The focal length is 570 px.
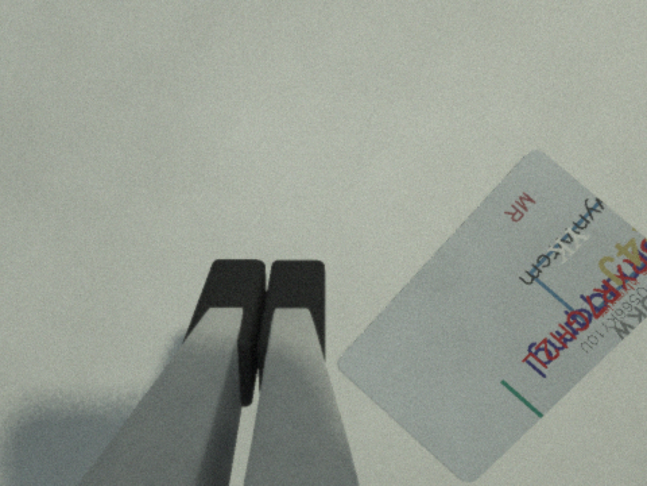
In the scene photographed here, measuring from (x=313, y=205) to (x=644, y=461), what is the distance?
119 millimetres

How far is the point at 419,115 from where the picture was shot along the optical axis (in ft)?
0.534

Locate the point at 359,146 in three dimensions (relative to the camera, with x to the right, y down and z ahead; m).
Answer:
(0.011, -0.028, 0.167)

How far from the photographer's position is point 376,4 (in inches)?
6.38

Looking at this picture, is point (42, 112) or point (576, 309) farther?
point (42, 112)

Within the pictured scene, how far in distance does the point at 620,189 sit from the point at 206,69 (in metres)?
0.124

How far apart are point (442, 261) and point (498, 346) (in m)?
0.029

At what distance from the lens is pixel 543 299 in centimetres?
16.1

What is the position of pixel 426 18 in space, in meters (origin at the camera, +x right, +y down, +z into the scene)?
(0.029, -0.063, 0.160)

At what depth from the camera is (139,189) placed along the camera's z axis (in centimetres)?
18.0

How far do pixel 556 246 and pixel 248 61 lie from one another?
10.4cm

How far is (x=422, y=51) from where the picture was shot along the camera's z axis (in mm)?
161

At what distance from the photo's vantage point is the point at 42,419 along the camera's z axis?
0.194 metres

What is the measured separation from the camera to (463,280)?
16.4cm

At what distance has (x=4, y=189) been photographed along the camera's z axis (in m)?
0.188
